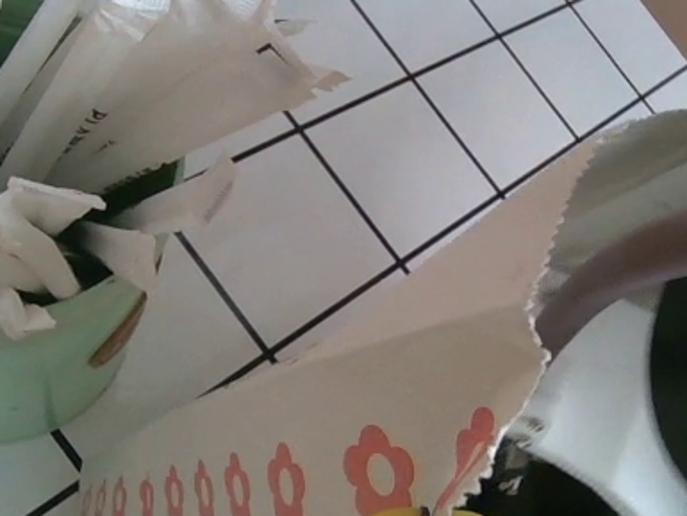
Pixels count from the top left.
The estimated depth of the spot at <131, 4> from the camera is 14.2 centimetres.
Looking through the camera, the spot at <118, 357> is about 30.9 centimetres away.
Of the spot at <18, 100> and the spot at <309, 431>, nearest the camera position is the spot at <309, 431>.
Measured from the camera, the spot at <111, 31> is 15.5 centimetres away.
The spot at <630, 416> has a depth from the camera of 11.9 centimetres.
